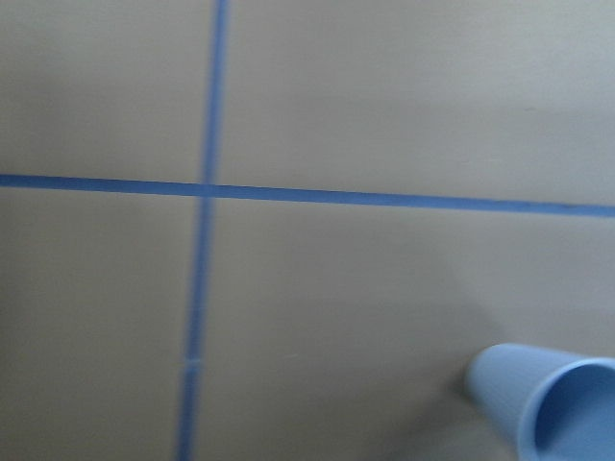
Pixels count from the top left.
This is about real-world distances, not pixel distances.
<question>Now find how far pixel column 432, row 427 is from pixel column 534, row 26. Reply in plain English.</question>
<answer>It's about 0.341m.</answer>
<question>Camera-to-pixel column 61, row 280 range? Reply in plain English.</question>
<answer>That's 0.344m.</answer>
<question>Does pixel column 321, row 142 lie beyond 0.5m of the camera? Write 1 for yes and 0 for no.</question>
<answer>0</answer>
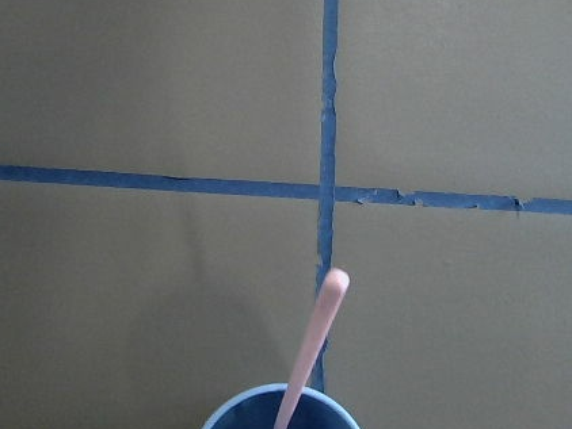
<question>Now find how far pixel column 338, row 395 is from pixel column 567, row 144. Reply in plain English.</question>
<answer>It's about 0.227m.</answer>
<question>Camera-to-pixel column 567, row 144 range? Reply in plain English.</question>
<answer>That's 0.426m.</answer>
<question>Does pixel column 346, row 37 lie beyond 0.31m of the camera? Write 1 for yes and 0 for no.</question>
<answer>1</answer>
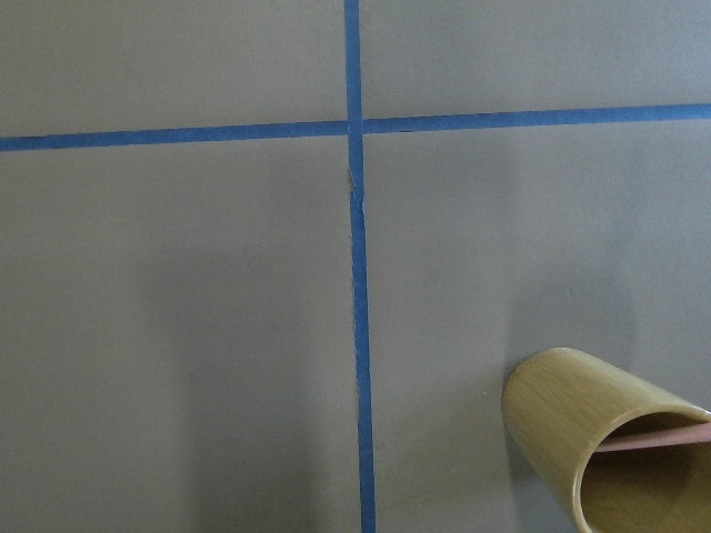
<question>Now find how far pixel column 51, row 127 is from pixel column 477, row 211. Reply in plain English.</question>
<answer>It's about 0.307m.</answer>
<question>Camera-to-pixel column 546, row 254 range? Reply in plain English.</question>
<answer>That's 0.355m.</answer>
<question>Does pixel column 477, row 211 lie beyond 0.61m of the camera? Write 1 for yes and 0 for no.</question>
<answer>0</answer>
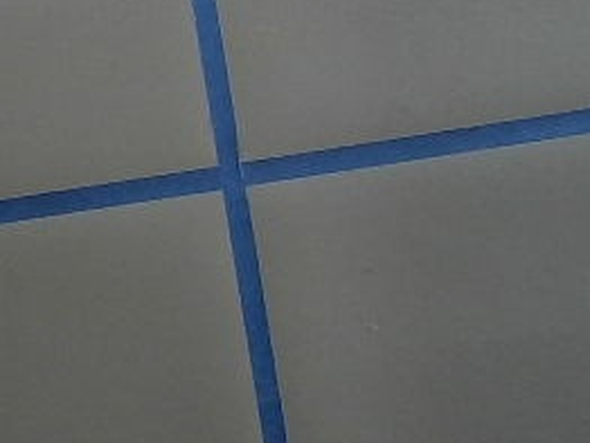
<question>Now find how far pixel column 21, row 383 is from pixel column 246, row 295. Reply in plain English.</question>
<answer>It's about 0.102m.</answer>
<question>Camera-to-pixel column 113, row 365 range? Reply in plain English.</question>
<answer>That's 0.438m.</answer>
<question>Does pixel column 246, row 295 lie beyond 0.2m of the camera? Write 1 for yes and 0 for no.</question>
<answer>1</answer>
